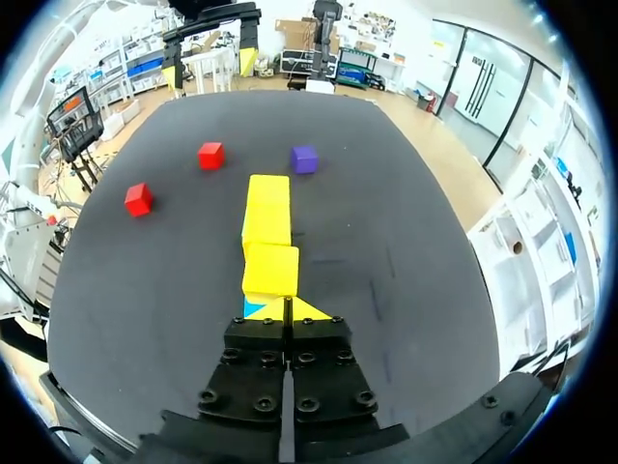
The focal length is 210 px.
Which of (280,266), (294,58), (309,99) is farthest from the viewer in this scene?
(294,58)

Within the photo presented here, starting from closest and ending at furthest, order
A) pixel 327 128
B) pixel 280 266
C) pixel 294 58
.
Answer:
pixel 280 266
pixel 327 128
pixel 294 58

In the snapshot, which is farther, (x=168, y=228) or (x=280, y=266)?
(x=168, y=228)

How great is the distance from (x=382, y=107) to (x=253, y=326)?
3340mm

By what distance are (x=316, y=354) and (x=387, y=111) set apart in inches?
127.45

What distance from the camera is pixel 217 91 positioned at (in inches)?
78.40

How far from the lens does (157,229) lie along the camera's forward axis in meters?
0.216

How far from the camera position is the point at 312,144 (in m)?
0.342

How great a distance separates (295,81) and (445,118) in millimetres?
3036

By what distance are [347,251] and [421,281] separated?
104mm

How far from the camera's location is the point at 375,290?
200 mm

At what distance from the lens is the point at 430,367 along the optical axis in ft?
0.479

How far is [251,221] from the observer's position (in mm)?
129

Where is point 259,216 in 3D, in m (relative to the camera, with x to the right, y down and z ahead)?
(-0.024, -0.006, 0.132)

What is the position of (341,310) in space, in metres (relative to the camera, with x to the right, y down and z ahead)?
(0.045, 0.084, 0.185)

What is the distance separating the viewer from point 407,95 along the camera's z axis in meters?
3.398

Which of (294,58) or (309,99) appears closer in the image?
(309,99)

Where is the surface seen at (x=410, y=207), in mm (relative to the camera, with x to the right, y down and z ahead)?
(177, -28, 278)

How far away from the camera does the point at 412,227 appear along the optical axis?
25.6 centimetres

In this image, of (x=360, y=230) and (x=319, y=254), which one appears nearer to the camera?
(x=319, y=254)

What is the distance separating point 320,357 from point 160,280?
0.195m

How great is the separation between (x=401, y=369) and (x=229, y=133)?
1.451ft

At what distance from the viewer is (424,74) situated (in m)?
2.902
